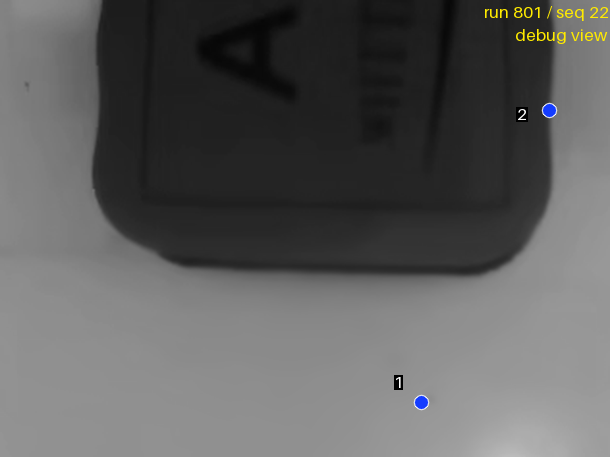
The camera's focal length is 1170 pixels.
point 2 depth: 0.155 m
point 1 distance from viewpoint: 0.168 m
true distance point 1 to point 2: 0.046 m
